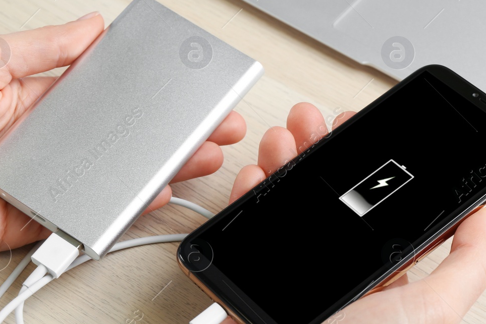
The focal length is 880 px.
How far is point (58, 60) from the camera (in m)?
0.372
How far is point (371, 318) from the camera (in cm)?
31.0
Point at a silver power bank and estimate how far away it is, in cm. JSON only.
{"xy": [116, 124], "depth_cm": 34.7}
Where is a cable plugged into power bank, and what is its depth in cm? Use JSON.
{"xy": [55, 256], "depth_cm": 33.0}
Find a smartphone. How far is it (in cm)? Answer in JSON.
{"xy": [361, 204], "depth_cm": 34.2}
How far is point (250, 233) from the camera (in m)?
0.334
